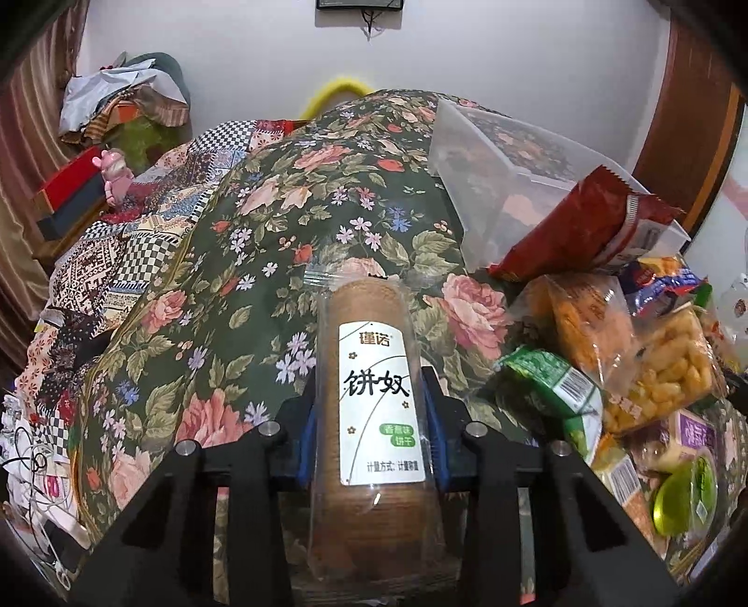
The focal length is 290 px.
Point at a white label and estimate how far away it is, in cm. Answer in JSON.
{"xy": [380, 439], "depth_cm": 7.7}
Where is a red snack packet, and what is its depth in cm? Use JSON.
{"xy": [603, 226], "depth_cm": 9.7}
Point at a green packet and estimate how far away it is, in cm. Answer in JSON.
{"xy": [570, 397], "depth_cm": 9.2}
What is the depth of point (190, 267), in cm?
24.8
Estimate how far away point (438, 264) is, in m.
0.18
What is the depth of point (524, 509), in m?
0.08
